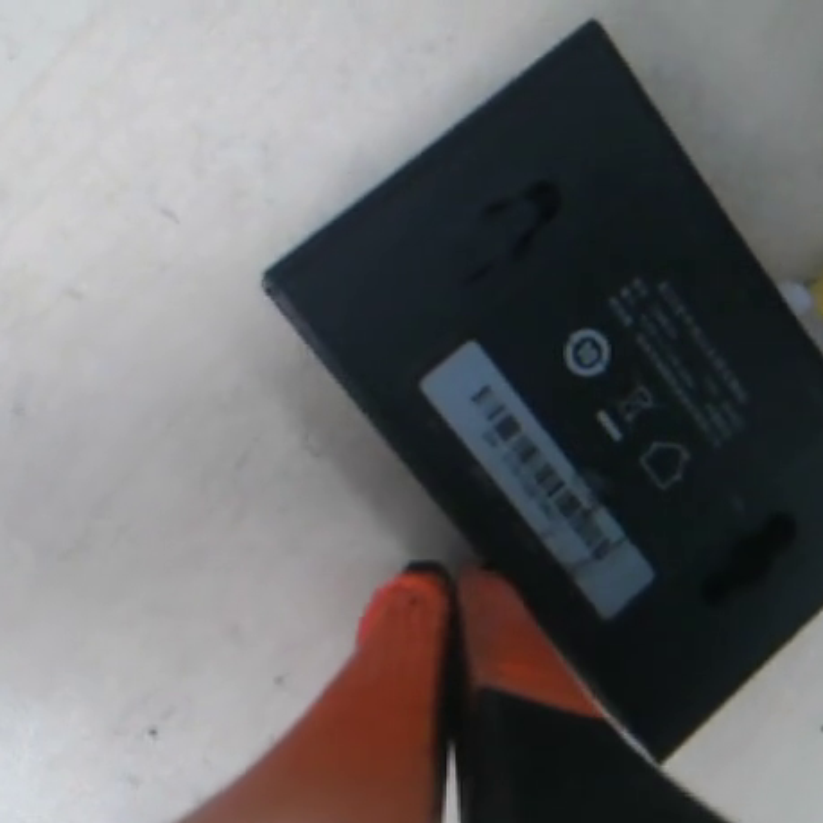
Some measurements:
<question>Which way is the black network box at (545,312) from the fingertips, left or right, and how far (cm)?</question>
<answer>Right: 1.0 cm.</answer>
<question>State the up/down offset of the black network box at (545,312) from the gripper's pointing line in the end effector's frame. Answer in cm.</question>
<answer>Up: 4.3 cm.</answer>
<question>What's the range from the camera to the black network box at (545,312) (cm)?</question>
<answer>10.6 cm.</answer>
